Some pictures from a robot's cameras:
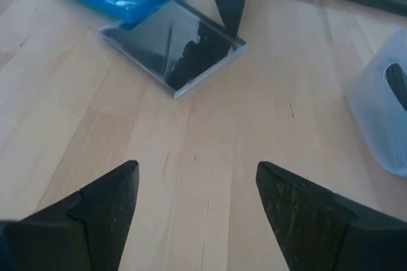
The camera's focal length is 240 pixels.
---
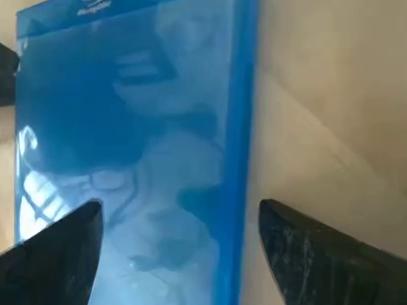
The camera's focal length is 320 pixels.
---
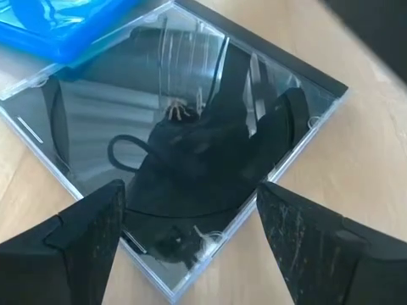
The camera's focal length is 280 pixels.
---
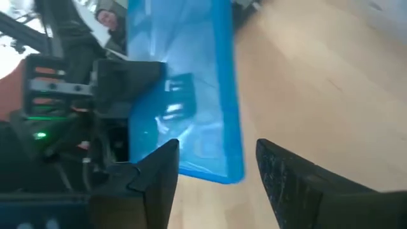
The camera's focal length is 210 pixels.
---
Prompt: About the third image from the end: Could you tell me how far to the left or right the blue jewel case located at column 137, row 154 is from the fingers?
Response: Estimate: 1.8 centimetres to the left.

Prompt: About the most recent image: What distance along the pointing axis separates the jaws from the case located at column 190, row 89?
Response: The case located at column 190, row 89: 4.1 centimetres.

